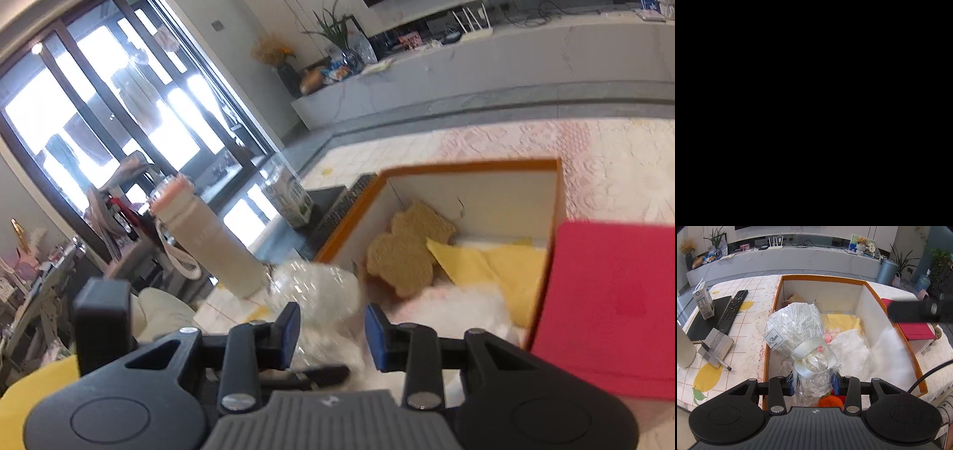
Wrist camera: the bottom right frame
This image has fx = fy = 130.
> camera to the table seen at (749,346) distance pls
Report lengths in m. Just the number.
0.273
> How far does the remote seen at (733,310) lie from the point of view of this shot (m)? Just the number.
0.329
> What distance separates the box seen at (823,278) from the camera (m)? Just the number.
0.282
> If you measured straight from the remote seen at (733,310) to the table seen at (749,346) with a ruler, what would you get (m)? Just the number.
0.155
